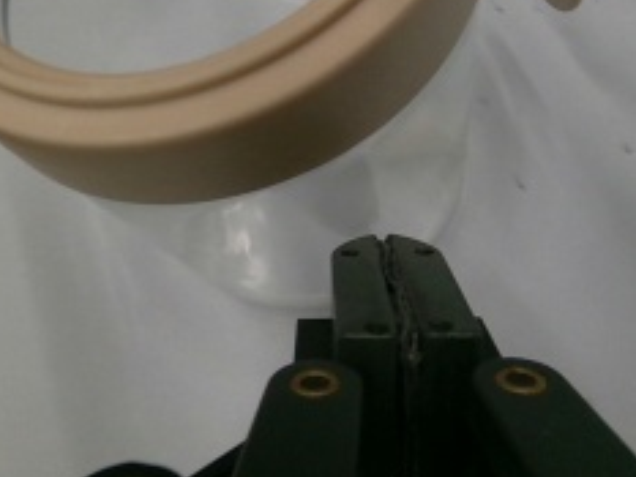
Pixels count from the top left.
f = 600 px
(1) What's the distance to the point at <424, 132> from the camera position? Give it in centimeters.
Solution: Approx. 15.6 cm
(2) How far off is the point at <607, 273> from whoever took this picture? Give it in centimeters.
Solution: Approx. 13.6 cm
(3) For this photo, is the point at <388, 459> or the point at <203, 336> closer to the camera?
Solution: The point at <388, 459>
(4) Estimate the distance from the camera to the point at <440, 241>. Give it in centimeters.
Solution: Approx. 14.7 cm
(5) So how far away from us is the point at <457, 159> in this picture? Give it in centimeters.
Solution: Approx. 15.3 cm
